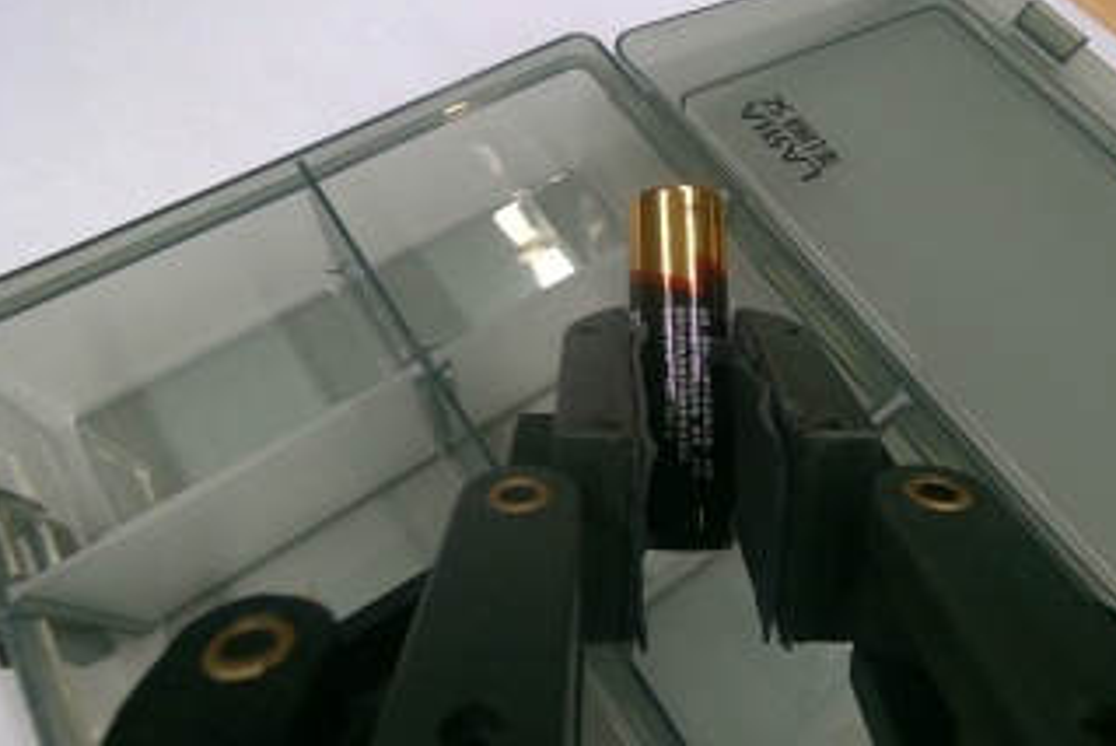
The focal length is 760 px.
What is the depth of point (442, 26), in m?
0.21
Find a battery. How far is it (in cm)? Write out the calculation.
Location: (680, 285)
Edges: (675, 186), (687, 547)
Apparent size = sqrt((687 - 675)**2 + (547 - 186)**2) = 361 px
Actual size ~ 4.5 cm
Distance from the camera = focal length * actual size / apparent size = 760 * 4.5 / 361 = 9.5 cm
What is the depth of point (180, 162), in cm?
18.4
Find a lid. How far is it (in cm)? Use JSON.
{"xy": [1096, 299], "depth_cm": 19.0}
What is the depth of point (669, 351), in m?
0.09
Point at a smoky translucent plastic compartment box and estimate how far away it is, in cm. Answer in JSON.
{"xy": [225, 394], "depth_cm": 15.9}
